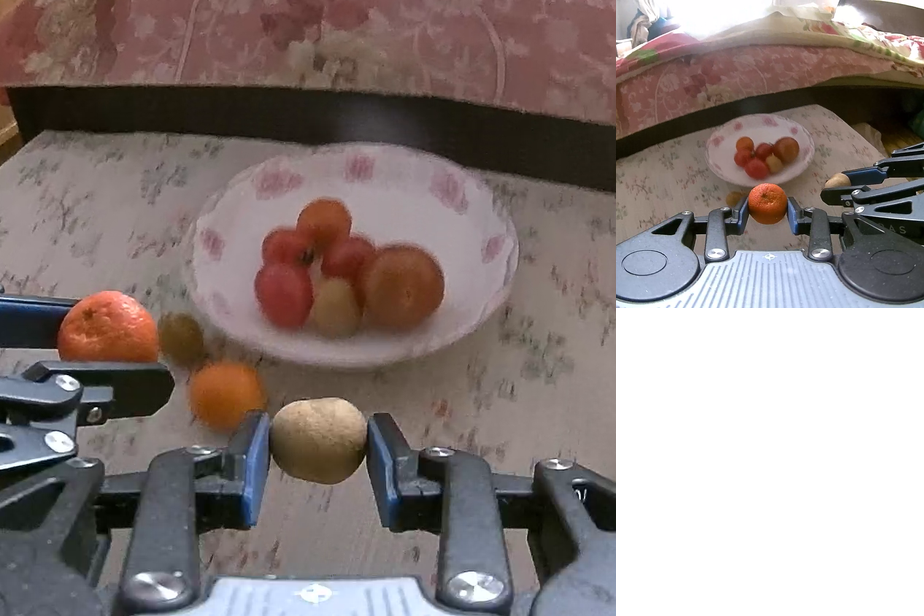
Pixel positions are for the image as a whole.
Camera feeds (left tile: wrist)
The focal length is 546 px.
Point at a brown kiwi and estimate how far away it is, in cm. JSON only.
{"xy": [319, 440], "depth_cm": 13.4}
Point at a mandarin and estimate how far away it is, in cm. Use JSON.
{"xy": [107, 329], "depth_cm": 16.7}
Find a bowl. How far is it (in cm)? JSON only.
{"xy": [485, 231], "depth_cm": 30.0}
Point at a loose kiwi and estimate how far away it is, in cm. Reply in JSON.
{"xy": [182, 338], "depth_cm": 26.8}
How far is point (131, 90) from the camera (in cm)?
43.2
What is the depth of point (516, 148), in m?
0.359
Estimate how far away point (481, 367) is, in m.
0.262
